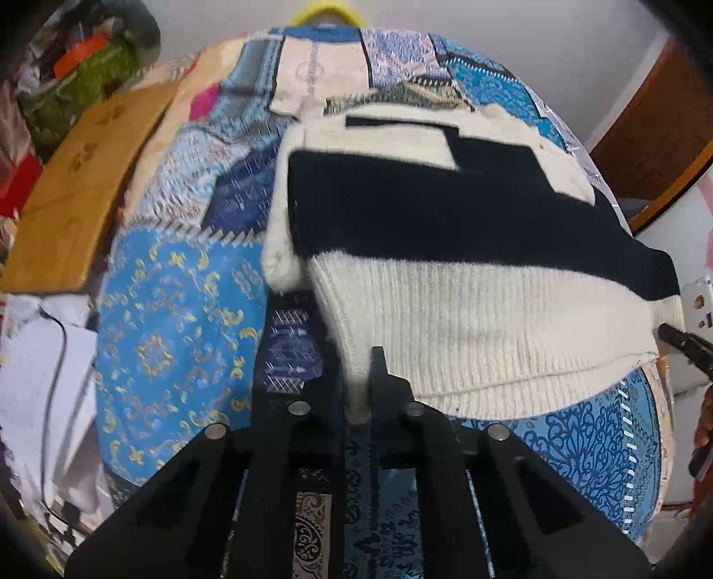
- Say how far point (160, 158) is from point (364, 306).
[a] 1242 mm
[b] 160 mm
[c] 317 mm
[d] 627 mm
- c
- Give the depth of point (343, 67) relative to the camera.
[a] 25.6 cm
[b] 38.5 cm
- b
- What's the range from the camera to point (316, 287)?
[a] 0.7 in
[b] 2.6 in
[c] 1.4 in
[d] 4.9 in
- d
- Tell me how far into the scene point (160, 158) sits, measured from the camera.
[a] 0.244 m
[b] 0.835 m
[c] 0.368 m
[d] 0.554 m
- a
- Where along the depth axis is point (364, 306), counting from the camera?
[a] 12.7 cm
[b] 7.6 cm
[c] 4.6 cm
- a
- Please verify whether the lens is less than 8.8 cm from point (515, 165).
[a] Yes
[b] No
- b
